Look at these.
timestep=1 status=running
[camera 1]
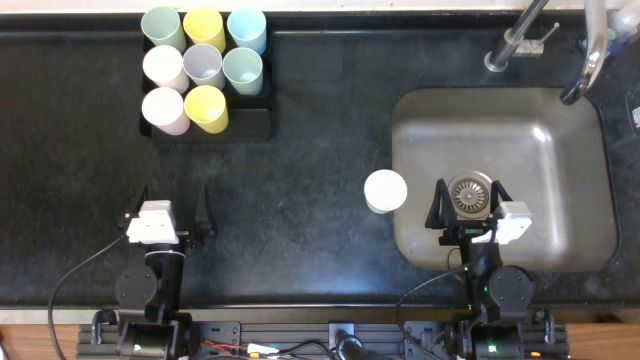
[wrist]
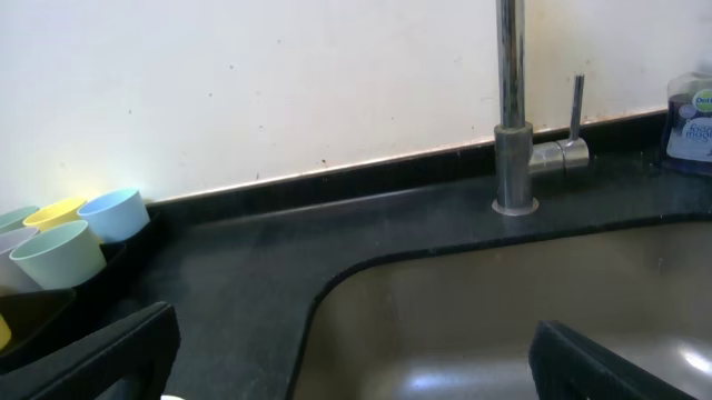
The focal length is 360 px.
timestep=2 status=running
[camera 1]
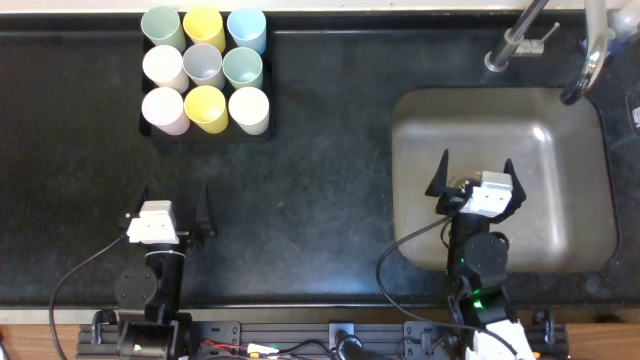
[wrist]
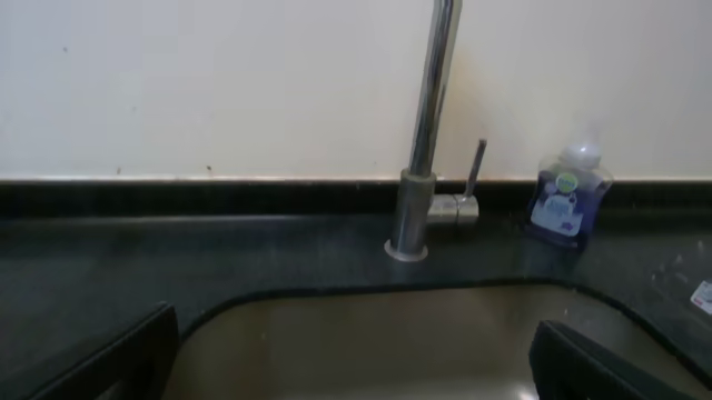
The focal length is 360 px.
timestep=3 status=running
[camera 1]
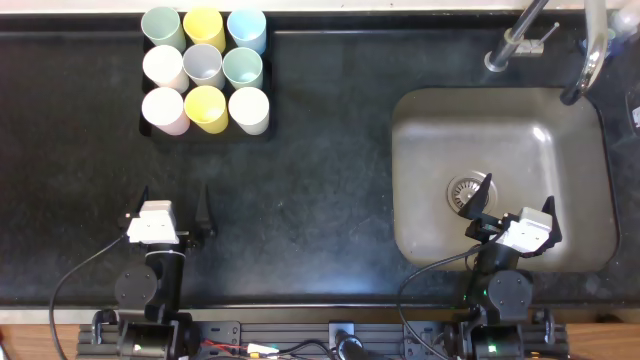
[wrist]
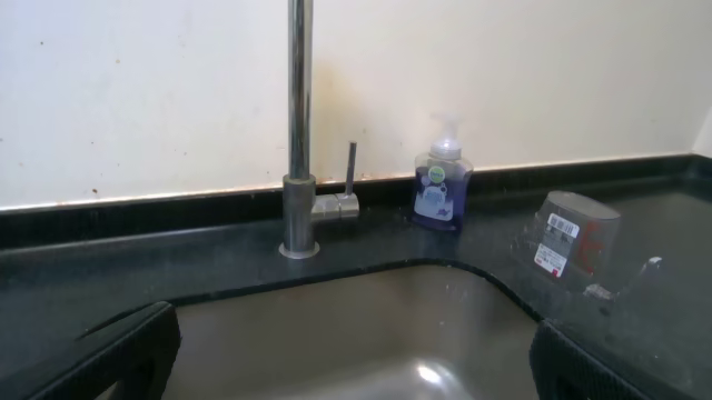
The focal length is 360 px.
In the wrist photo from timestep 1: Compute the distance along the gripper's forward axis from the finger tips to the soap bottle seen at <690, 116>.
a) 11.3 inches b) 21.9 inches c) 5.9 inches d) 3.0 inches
a) 11.3 inches
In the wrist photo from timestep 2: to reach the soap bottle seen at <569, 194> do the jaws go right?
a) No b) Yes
b) Yes
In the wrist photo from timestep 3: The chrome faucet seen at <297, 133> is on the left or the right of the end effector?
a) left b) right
a) left
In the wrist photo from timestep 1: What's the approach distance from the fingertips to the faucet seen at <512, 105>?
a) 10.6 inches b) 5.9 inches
a) 10.6 inches
